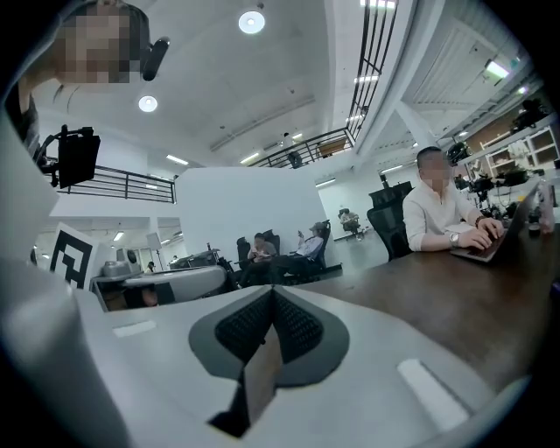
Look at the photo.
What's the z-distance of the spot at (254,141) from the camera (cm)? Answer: roughly 586.1 centimetres
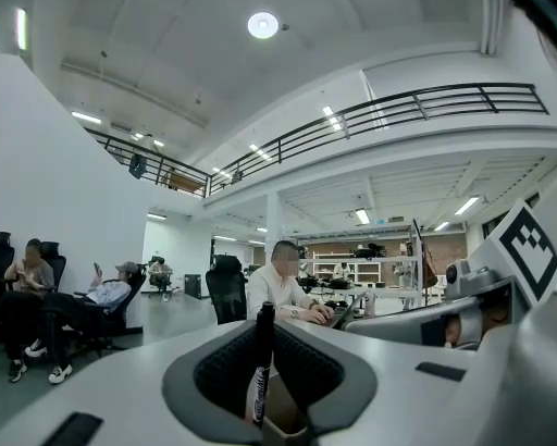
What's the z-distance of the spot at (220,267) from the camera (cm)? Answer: roughly 132.5 centimetres
